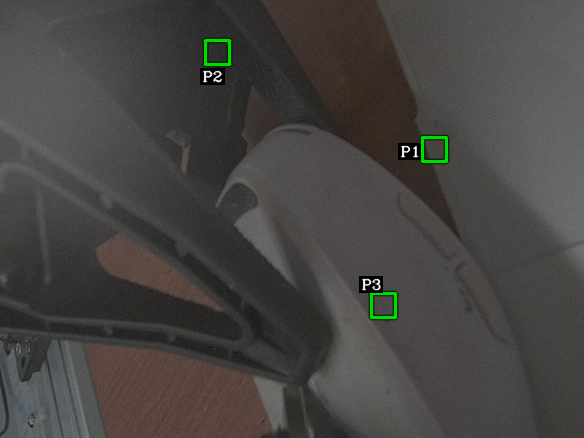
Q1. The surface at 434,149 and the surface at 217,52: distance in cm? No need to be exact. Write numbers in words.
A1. seven centimetres

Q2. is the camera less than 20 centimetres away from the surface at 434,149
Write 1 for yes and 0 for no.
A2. 1

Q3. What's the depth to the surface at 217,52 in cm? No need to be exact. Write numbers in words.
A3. thirteen centimetres

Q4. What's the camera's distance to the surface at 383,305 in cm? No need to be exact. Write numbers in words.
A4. eight centimetres

